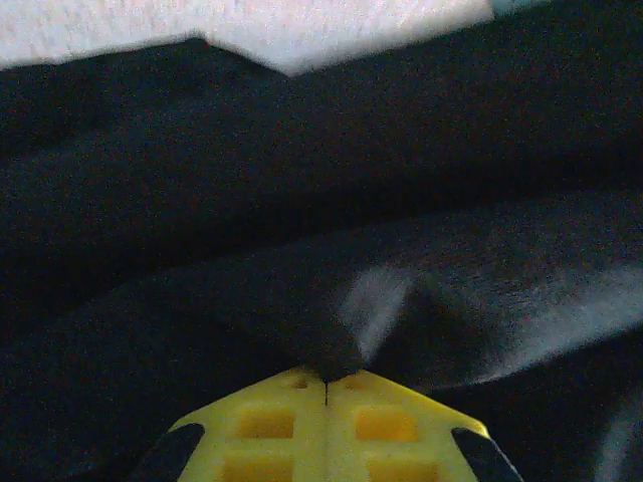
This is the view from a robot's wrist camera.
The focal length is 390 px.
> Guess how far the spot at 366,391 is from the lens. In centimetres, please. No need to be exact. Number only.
7
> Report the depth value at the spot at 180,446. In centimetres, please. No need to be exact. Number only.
6
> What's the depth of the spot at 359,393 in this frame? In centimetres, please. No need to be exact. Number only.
7
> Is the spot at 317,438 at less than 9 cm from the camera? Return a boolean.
True
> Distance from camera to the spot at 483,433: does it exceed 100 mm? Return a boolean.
False
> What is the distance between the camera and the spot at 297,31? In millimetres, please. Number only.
307
